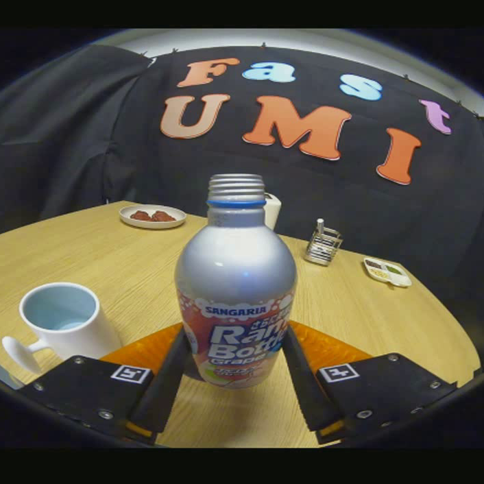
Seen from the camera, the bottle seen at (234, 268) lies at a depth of 10 cm.
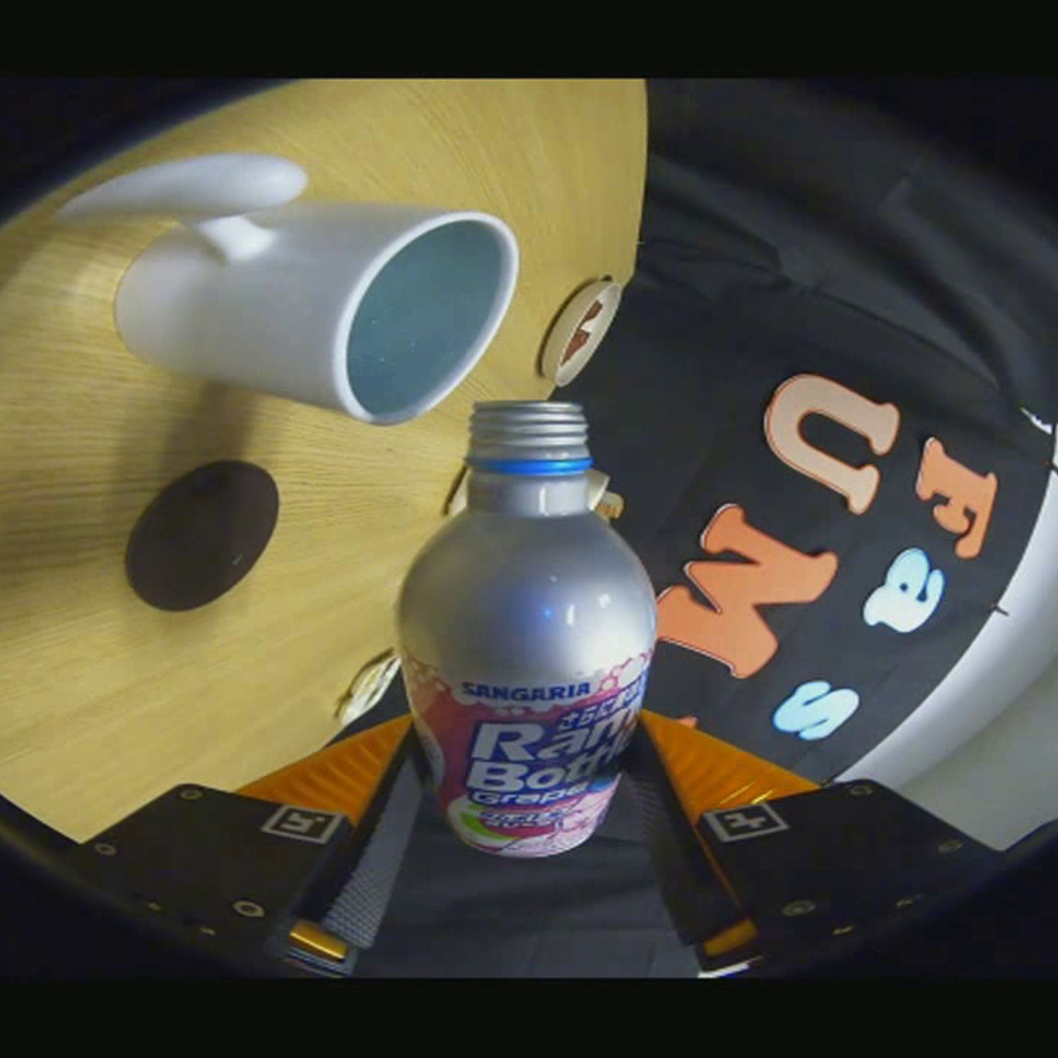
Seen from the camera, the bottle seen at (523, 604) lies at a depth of 10 cm.
